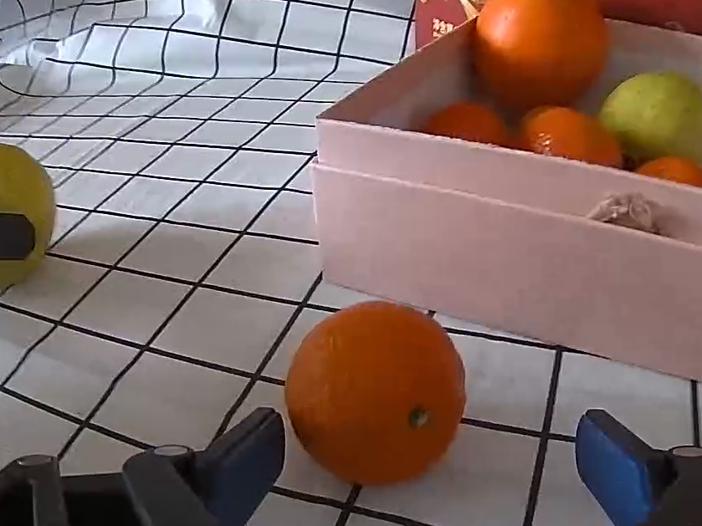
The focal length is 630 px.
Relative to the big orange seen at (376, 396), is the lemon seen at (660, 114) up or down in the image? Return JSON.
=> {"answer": "up"}
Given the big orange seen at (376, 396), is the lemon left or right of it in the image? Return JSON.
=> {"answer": "right"}
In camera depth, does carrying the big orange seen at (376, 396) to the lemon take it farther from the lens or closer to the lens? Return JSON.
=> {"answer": "farther"}
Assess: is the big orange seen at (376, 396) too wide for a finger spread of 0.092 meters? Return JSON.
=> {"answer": false}
